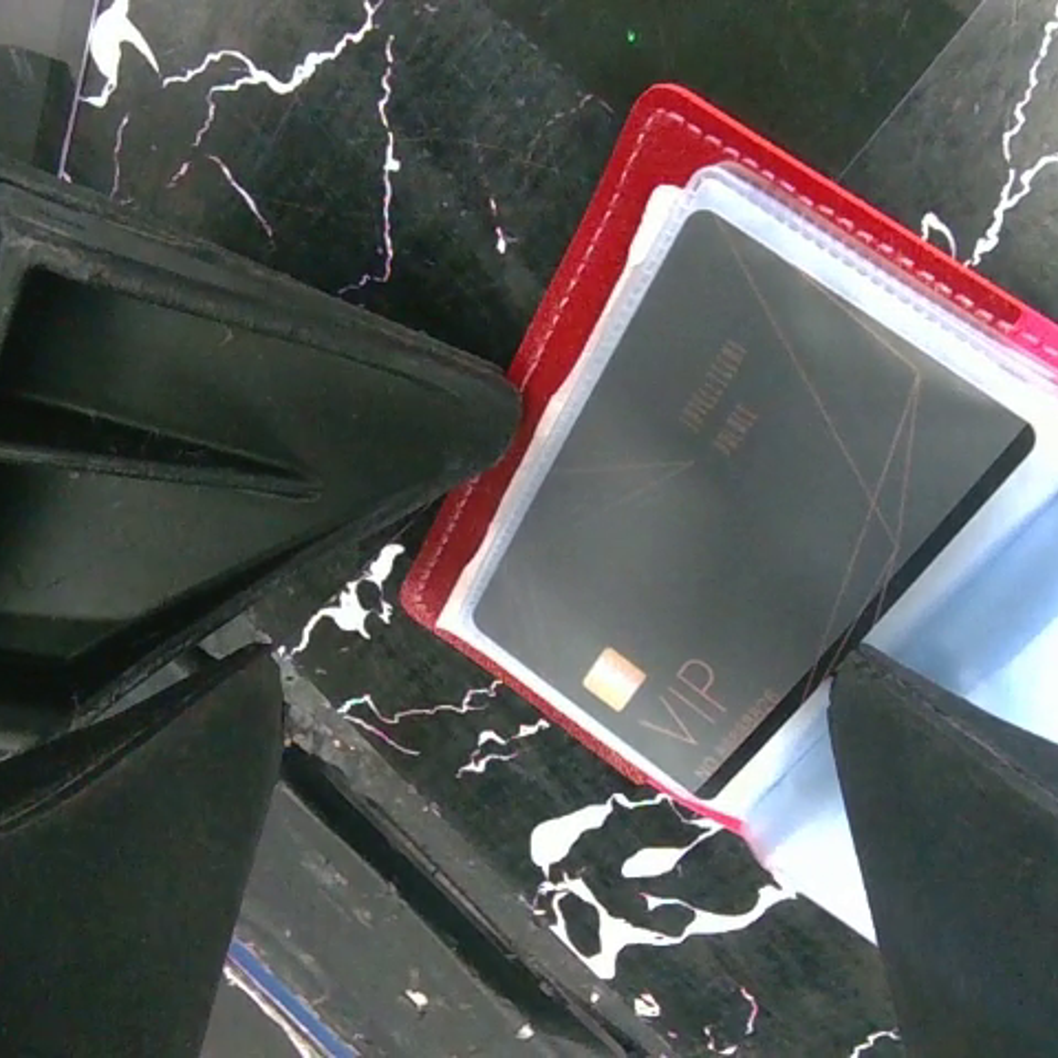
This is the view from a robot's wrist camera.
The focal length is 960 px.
### How far back from the lens is the dark VIP card?
A) 137 millimetres B) 216 millimetres
A)

### Not the length, the width: how wide is the dark VIP card?
A) 53 millimetres B) 13 millimetres C) 108 millimetres D) 26 millimetres
A)

